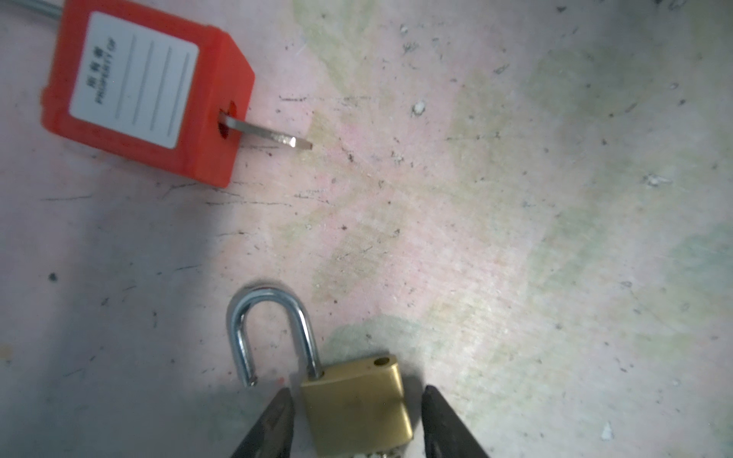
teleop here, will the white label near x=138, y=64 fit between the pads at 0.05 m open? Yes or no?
yes
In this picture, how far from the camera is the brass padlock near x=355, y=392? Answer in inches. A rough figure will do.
roughly 3 in
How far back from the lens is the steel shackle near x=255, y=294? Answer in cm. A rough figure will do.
roughly 9 cm
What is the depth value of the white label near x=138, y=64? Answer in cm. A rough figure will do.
roughly 7 cm
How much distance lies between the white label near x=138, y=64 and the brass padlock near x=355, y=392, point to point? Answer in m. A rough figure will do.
roughly 0.11 m
